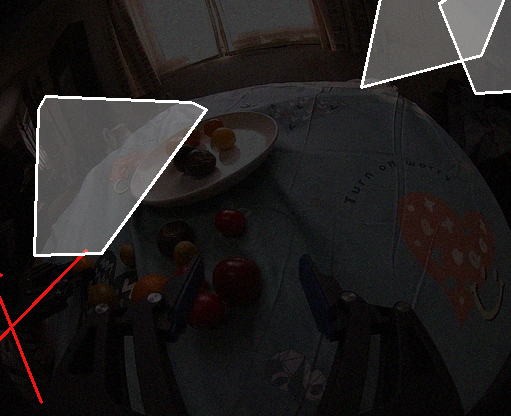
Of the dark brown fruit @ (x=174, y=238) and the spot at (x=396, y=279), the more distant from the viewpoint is the dark brown fruit @ (x=174, y=238).
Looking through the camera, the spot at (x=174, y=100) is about 107.2 centimeters away.
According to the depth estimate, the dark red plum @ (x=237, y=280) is 13.5 centimeters from the camera.
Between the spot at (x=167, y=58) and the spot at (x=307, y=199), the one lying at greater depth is the spot at (x=167, y=58).
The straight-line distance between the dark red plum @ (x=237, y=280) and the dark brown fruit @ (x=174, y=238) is 9.5 centimeters.
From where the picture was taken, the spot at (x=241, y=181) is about 25.2 centimeters away.
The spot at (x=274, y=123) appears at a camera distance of 28.6 centimeters.
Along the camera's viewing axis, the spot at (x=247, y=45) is 79.5 centimeters out.
